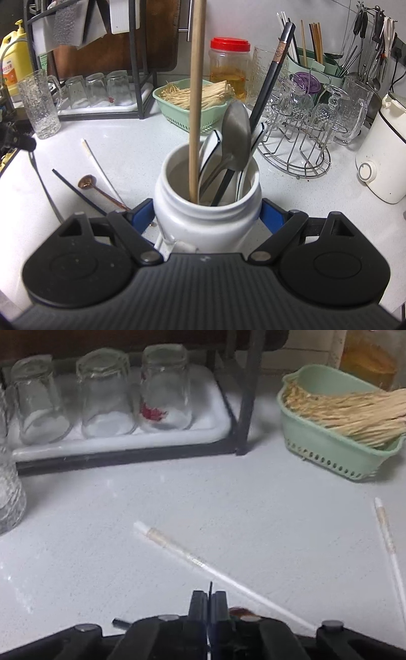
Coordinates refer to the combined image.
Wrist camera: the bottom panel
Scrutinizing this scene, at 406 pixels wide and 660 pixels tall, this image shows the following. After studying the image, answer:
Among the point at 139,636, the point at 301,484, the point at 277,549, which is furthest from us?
the point at 301,484

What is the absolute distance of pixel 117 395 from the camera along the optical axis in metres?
0.375

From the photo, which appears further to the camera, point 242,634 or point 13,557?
point 13,557

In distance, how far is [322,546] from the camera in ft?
1.084

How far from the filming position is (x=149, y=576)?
29.9 cm

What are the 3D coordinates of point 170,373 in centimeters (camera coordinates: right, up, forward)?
(-3.3, 12.4, 36.7)

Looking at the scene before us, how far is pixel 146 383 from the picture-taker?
37.2 cm

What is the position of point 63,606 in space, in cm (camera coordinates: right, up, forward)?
(-11.1, -8.7, 27.4)

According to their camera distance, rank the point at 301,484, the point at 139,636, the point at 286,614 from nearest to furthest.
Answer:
the point at 139,636 < the point at 286,614 < the point at 301,484

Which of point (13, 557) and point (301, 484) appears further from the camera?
point (301, 484)

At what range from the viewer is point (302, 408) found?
383 millimetres

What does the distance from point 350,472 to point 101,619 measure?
0.281 metres

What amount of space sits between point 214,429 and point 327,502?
0.454 ft

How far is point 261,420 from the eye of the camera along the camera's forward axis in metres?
0.446

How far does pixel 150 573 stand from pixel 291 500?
0.512ft

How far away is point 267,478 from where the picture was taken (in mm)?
383

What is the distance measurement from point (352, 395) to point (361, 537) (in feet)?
0.502

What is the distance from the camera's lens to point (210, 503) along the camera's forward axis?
0.356 m

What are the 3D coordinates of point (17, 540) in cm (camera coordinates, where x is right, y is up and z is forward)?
(-16.9, -4.0, 31.1)

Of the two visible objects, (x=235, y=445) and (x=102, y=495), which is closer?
(x=102, y=495)

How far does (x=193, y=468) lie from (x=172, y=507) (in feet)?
0.181

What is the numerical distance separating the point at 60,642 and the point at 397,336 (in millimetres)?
473

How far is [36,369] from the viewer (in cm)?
35.0
